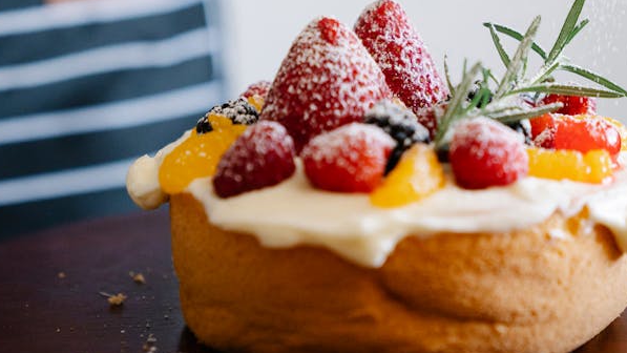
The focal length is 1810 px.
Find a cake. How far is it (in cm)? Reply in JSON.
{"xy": [406, 206], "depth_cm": 52.1}
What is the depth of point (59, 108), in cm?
75.4
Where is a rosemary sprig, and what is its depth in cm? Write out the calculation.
Position in the image: (520, 80)
Opposite edges: (438, 123), (586, 23)
Size in pixels = √((586 − 438)² + (123 − 23)²) = 179 px
Physical size ≈ 5.8 cm
Distance from the camera = focal length × physical size ÷ size in pixels = 1810 × 5.8 ÷ 179 = 58.6 cm
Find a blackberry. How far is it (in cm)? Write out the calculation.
Position in the image: (396, 128)
Opposite edges: (379, 101), (408, 146)
Size in pixels = √((408 − 379)² + (146 − 101)²) = 54 px
Physical size ≈ 1.6 cm
Distance from the camera = focal length × physical size ÷ size in pixels = 1810 × 1.6 ÷ 54 = 53.6 cm
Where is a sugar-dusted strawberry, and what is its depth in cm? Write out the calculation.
Position in the image: (324, 81)
Opposite edges: (284, 125), (359, 41)
Size in pixels = √((359 − 284)² + (125 − 41)²) = 113 px
Physical size ≈ 3.5 cm
Distance from the camera = focal length × physical size ÷ size in pixels = 1810 × 3.5 ÷ 113 = 56.1 cm
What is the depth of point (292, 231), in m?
0.519
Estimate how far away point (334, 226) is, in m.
0.514
